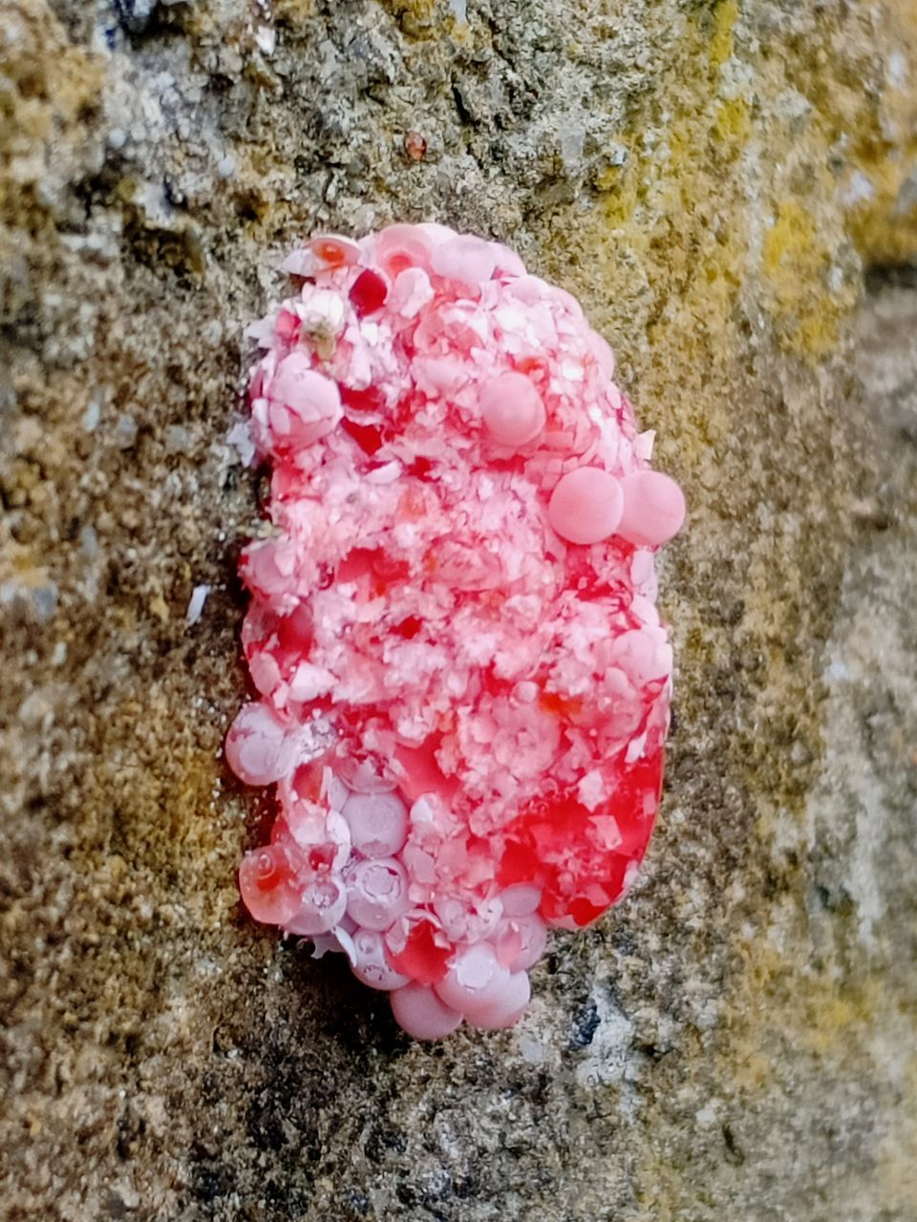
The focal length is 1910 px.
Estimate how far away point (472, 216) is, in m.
0.075
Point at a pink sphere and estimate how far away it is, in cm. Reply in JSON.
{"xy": [511, 410], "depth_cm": 6.4}
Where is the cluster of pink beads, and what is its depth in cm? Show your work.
Position in the image: (446, 622)
Endpoints: (435, 225), (458, 1020)
Size in pixels = √((458 - 435)² + (1020 - 225)²) = 795 px
True size ≈ 2.7 cm
Distance from the camera = focal length × true size / size in pixels = 1910 × 2.7 / 795 = 6.5 cm
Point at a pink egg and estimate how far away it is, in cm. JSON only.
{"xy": [301, 404], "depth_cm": 6.3}
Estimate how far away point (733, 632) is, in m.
0.085
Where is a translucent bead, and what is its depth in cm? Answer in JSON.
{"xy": [586, 505], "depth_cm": 6.5}
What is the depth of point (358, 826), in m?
0.066
